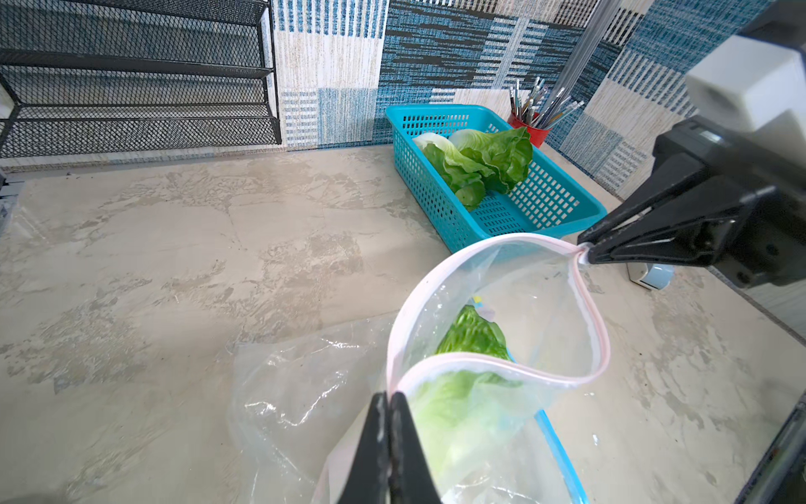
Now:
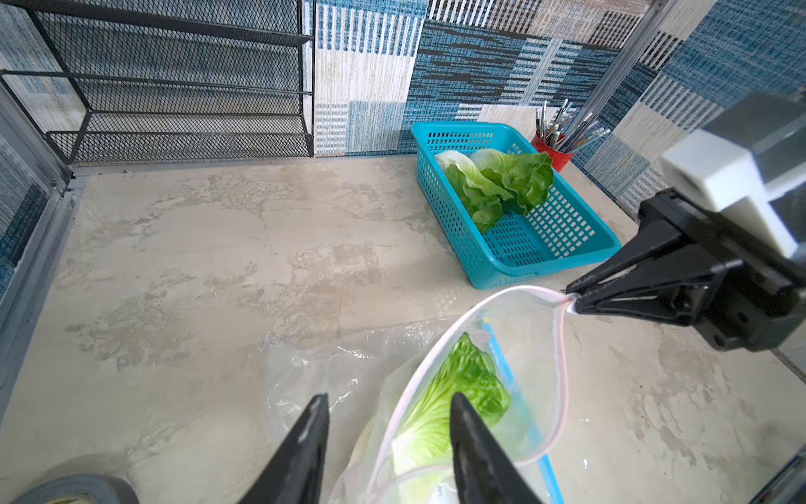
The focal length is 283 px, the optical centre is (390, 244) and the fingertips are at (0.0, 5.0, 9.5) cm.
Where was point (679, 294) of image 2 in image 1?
[700, 233]
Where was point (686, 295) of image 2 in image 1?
[709, 232]
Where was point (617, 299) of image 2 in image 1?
[632, 245]
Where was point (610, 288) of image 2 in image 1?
[625, 233]
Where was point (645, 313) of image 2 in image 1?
[662, 257]
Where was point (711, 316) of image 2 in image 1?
[735, 253]
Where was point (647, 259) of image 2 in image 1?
[665, 198]
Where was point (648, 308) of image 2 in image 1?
[665, 251]
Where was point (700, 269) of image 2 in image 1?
[727, 201]
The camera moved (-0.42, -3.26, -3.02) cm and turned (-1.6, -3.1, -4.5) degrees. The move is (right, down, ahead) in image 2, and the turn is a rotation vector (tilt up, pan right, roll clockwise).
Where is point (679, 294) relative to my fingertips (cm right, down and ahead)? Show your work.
Same point in image 1: (700, 233)
Lens distortion: small, but non-square pixels can throw off triangulation
Depth by eye ~ 20.8 cm
Right of the camera ~ 21.4 cm
Down from the camera ~ 3.5 cm
Offset = (right, down, depth) - fingertips = (21.4, 3.5, 20.8) - (0.0, 5.0, 9.5) = (21.4, -1.5, 11.3) cm
Is that point where the fingertips would close? no
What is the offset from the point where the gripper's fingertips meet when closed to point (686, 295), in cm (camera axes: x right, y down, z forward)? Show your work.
Same point in image 1: (709, 232)
Lens distortion: small, but non-square pixels can throw off triangulation
Depth by eye ~ 20.2 cm
Right of the camera ~ 21.4 cm
Down from the camera ~ 3.4 cm
Offset = (right, down, depth) - fingertips = (21.4, 3.4, 20.2) - (0.0, 5.0, 9.5) = (21.4, -1.6, 10.7) cm
Is that point where the fingertips would close? no
